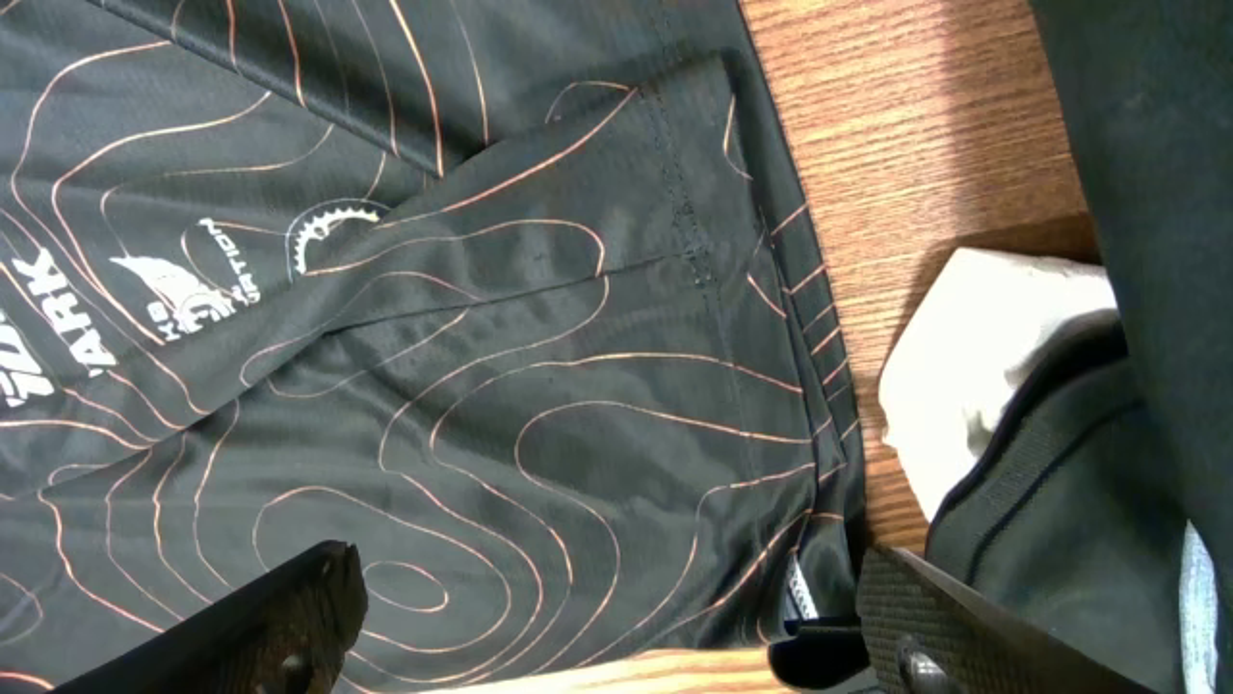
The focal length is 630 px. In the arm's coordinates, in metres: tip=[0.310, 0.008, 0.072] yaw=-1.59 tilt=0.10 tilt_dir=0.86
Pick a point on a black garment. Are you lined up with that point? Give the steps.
Black garment: pixel (420, 324)
Going straight down, the gripper lands at: (634, 363)
Gap right in the picture: about -0.059 m
Gap up in the picture: about 0.009 m
Picture right, in the arm's axes = (cos(yaw), sin(yaw)) = (cos(-1.59), sin(-1.59)) = (-0.019, -1.000)
Picture up, in the arm's axes = (-sin(yaw), cos(yaw)) = (1.000, -0.019)
Move = gap right * picture right + gap up * picture up = -0.059 * (-0.019, -1.000) + 0.009 * (1.000, -0.019) = (0.010, 0.059) m
Goal = tip + move = (0.310, 0.008) + (0.010, 0.059) = (0.320, 0.067) m
Length of the move = sqrt(0.010^2 + 0.059^2) = 0.060 m
Lined up (within 0.02 m)? 0.060 >= 0.02, so no
